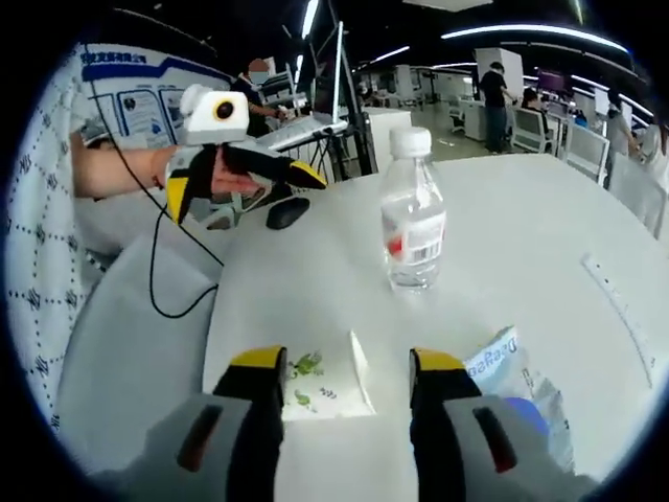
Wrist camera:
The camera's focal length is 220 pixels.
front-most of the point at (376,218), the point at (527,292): The point at (527,292).
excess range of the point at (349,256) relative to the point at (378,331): 96 millimetres.
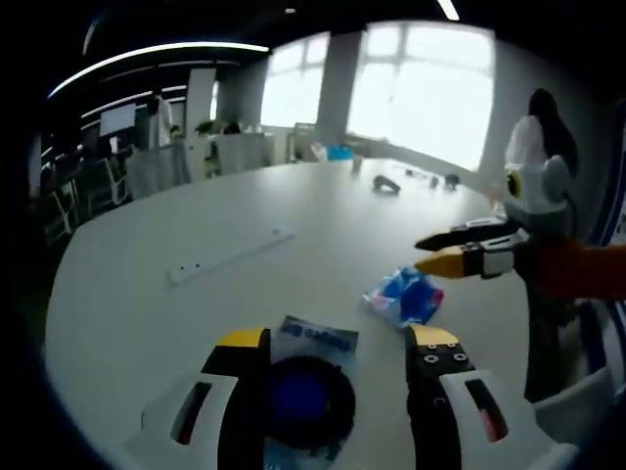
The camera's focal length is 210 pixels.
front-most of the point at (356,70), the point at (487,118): The point at (487,118).
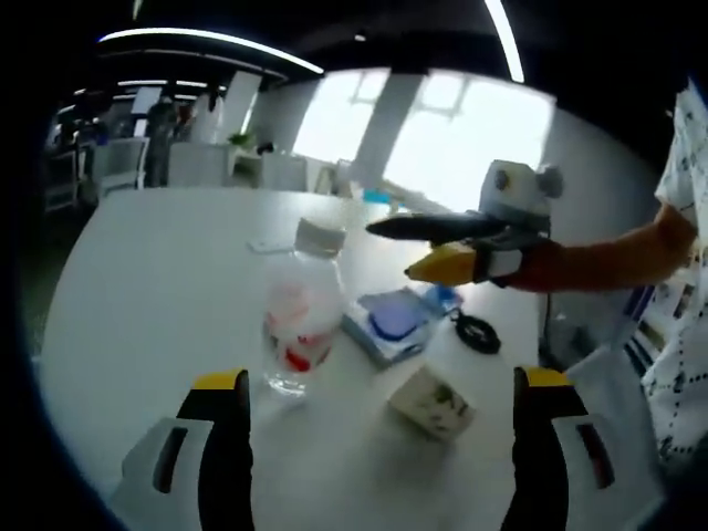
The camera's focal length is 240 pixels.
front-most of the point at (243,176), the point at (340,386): The point at (340,386).
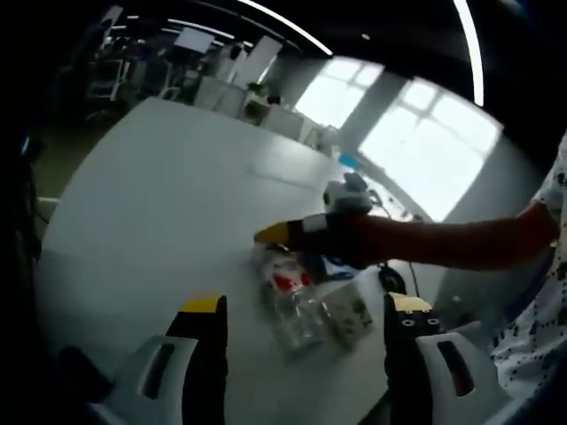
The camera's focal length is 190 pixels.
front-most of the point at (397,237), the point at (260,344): The point at (260,344).
